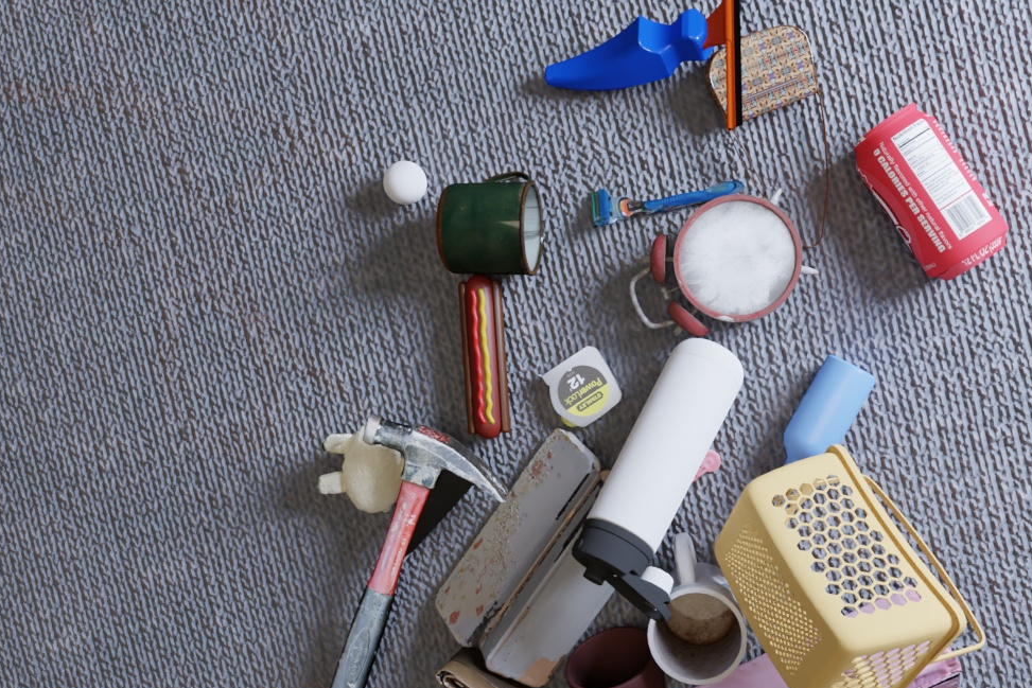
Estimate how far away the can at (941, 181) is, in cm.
83.2
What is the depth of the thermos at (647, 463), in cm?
83.5
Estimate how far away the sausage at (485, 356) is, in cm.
91.0
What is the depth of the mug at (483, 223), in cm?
88.9
